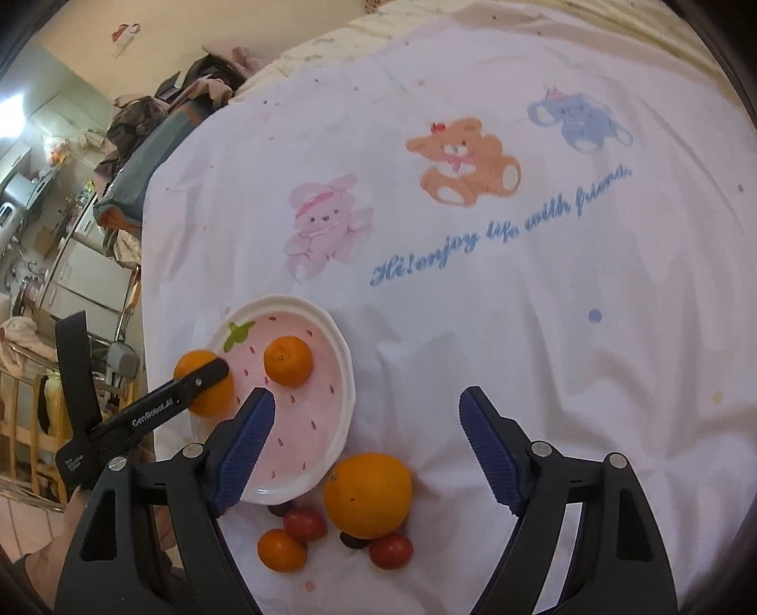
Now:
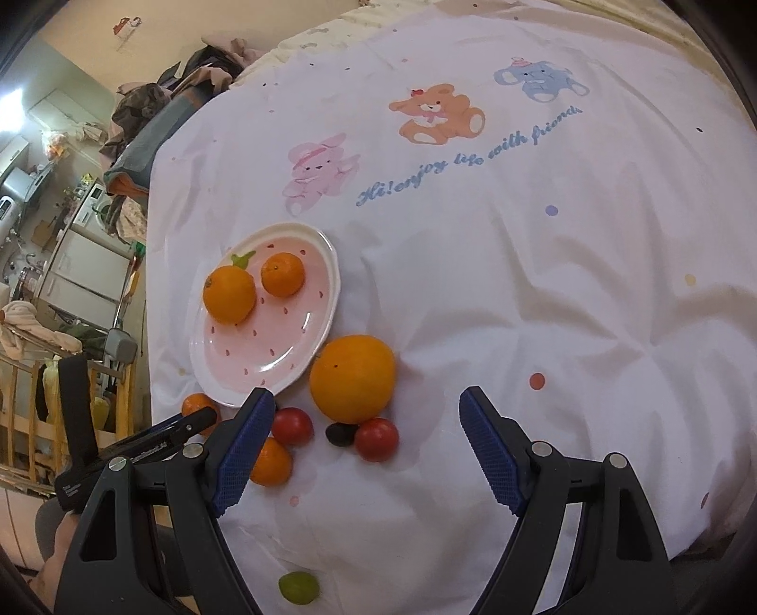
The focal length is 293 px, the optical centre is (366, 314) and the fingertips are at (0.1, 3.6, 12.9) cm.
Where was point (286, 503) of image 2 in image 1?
[301, 586]
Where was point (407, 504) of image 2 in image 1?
[418, 602]
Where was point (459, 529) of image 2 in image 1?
out of view
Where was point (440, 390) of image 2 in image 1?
[455, 512]
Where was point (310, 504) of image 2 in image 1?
[325, 592]
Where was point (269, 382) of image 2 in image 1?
[279, 477]
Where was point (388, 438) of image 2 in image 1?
[402, 553]
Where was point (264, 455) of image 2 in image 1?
[278, 546]
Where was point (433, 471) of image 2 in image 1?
[444, 583]
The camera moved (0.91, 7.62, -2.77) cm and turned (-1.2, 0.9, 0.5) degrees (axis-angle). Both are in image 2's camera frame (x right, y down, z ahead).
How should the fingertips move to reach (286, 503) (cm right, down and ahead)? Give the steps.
Match in image 1: (301, 586)
Lens distortion: too large to triangulate
Depth by eye ~ 19.2 cm
Right of the camera ~ -6.4 cm
Down from the camera ~ 15.1 cm
From the fingertips = (right, down, depth) - fingertips = (-6.4, 15.1, 19.2) - (0.1, 3.6, 12.9) = (-6.5, 11.5, 6.3) cm
If I closed now, would that point be between the fingertips? no
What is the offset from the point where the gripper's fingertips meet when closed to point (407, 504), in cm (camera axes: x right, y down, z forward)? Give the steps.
Match in image 1: (418, 602)
Lens distortion: too large to triangulate
Depth by eye ~ 15.5 cm
Right of the camera ~ 2.5 cm
Down from the camera ~ 12.0 cm
From the fingertips = (right, down, depth) - fingertips = (2.5, 12.0, 15.5) - (0.1, 3.6, 12.9) = (2.4, 8.4, 2.6) cm
If I closed now, would that point be between the fingertips? no
